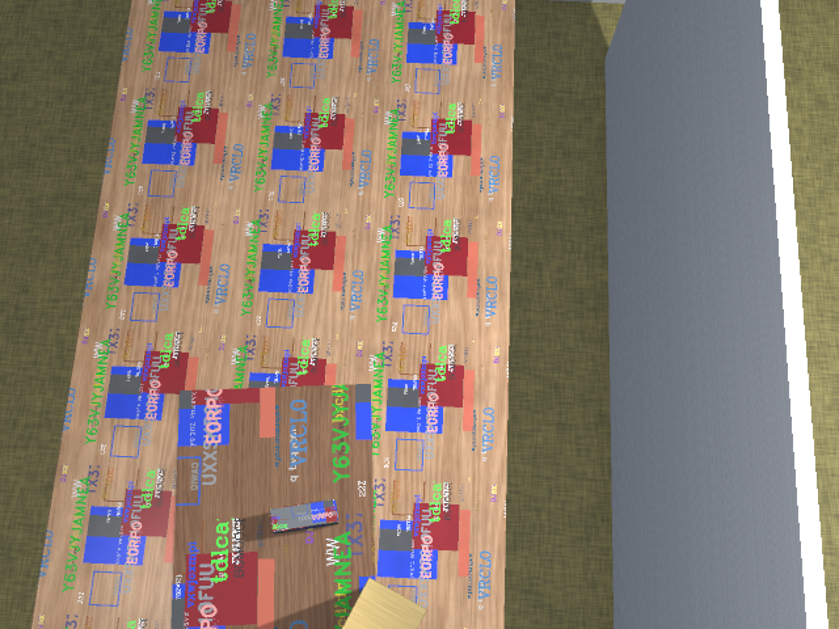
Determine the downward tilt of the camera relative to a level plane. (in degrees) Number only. 72
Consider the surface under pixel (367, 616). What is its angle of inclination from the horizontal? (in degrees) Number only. 0
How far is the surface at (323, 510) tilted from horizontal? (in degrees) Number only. 0
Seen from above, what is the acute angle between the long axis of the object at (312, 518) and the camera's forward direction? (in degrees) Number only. 79
